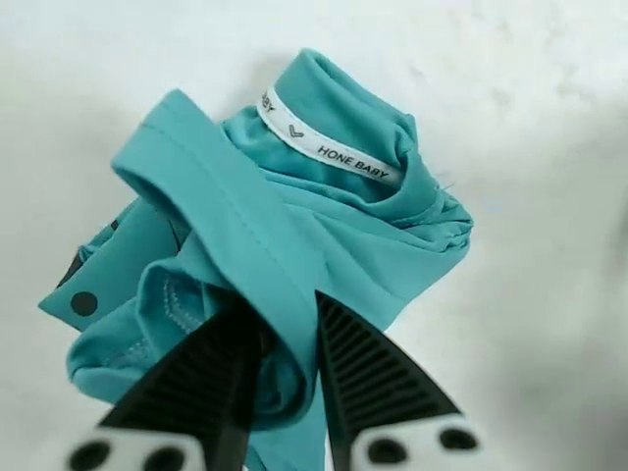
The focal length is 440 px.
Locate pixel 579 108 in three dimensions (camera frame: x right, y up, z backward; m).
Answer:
(0.106, 0.051, -0.177)

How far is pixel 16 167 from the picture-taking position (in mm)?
203

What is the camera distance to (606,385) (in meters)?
0.21

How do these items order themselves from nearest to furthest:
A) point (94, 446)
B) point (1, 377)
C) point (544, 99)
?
point (94, 446), point (544, 99), point (1, 377)

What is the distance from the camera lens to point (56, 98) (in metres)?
0.19

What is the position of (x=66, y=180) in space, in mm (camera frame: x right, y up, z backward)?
(-113, 26, -203)

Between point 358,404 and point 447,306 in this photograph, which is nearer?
point 358,404

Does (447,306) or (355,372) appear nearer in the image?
(355,372)

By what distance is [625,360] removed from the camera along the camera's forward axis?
0.21 metres

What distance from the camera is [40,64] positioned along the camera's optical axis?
18.8cm

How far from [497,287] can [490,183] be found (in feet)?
0.16

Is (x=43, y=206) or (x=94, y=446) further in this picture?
(x=43, y=206)

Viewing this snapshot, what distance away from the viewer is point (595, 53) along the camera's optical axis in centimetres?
17.1

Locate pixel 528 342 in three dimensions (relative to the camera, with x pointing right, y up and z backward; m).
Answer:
(0.102, -0.051, -0.211)

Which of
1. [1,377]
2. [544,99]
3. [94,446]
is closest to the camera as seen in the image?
[94,446]

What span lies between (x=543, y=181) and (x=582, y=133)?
0.02 meters

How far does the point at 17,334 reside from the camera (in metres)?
0.23

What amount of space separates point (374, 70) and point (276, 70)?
0.131 ft

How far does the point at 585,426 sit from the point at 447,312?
9.6cm

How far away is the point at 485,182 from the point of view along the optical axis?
0.19 metres

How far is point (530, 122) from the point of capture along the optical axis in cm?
18.0

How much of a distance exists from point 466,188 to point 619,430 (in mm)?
152

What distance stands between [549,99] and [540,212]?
0.152ft
